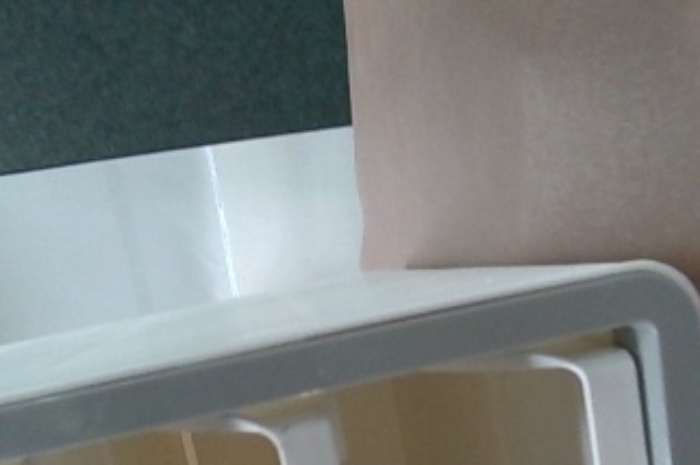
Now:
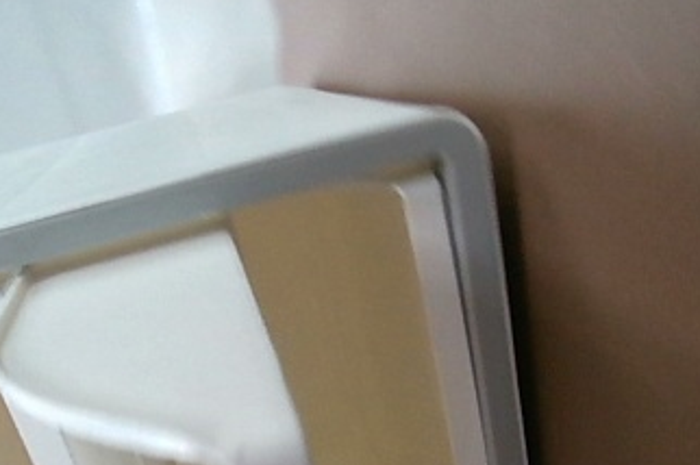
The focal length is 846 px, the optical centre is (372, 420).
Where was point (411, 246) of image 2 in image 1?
[583, 440]
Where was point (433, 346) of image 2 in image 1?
out of view
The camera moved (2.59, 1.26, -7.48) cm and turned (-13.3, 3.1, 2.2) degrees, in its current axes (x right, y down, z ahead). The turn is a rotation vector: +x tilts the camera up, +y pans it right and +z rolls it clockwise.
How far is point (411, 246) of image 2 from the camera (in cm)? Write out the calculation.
Match in image 1: (583, 440)
Lens distortion: small
With the camera's turn undone = (583, 440) rotated by (13.3, -3.1, -2.2) degrees = (536, 235)
Shift in x = 536 − 411 = 125 px
Pixels from centre = 536 − 372 = 164 px
Depth = (focal length × move right − pixels from centre × move ahead) ÷ shift = (846 × 2.59 − 164 × (-7.48)) ÷ 125 = (2191.14 − (-1226.72)) ÷ 125 = 3417.86 ÷ 125 = 27.3 cm
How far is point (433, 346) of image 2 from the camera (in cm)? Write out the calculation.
Match in image 1: out of view, so can't triangulate
Depth ≈ 28.6 cm
